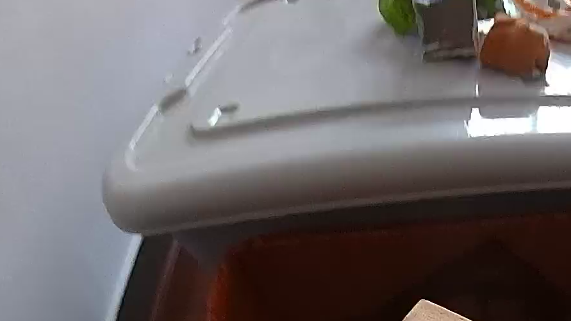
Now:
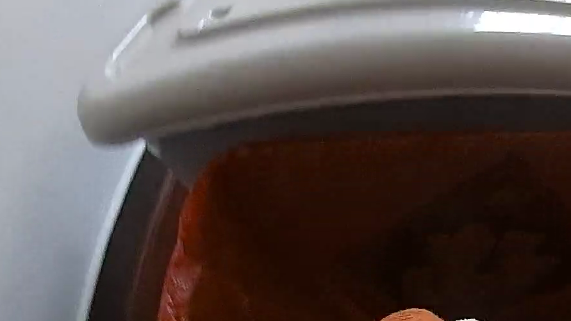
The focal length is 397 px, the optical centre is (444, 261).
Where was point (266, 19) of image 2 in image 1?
[274, 120]
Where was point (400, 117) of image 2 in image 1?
[396, 213]
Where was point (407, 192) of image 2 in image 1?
[405, 274]
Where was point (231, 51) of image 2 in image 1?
[247, 156]
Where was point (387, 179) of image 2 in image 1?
[386, 264]
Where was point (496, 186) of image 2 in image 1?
[481, 265]
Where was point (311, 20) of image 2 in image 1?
[314, 123]
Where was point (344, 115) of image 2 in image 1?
[348, 212]
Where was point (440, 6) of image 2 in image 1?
[425, 108]
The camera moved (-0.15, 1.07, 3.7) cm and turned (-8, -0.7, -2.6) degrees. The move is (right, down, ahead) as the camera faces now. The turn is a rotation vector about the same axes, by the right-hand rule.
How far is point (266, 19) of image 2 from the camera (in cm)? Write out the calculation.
Match in image 1: (274, 120)
Lens distortion: too large to triangulate
Estimated depth: about 18.0 cm
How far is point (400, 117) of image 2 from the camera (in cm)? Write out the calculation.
Match in image 1: (396, 213)
Lens distortion: too large to triangulate
Estimated depth: about 18.9 cm
